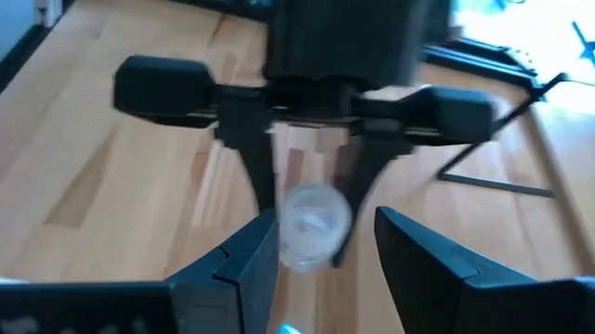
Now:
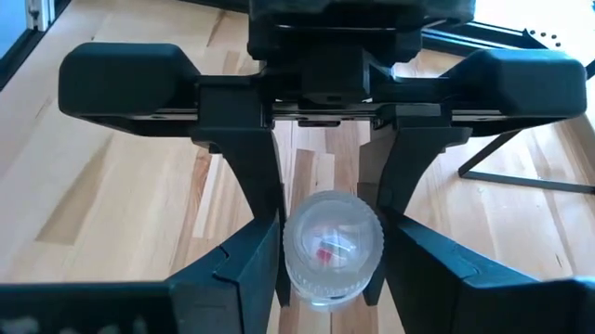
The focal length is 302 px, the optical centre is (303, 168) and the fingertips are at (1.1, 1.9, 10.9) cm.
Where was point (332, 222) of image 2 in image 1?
[313, 207]
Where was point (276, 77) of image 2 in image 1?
[279, 93]
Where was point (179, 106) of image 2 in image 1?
[202, 107]
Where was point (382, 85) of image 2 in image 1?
[356, 106]
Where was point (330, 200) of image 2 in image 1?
[313, 191]
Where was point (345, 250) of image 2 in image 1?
[321, 228]
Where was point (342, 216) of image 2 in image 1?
[322, 204]
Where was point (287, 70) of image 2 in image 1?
[288, 90]
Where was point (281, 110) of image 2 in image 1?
[280, 117]
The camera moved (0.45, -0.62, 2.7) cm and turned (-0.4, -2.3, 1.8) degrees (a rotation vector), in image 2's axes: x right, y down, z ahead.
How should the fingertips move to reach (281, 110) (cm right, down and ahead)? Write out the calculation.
Same point in image 1: (280, 117)
Lens distortion: small, but the point shifts too little to triangulate reliably
Estimated depth ≈ 11.3 cm
Right of the camera = (x - centre x) · depth / focal length = (281 - 303) · 11.3 / 302 = -0.8 cm
Down from the camera = (y - centre y) · depth / focal length = (110 - 168) · 11.3 / 302 = -2.2 cm
Offset = (right, down, depth) - fingertips = (-0.8, -2.2, 11.3) - (1.1, 1.9, 10.9) = (-1.9, -4.1, 0.4) cm
Would closing now pinch that exact spot? no
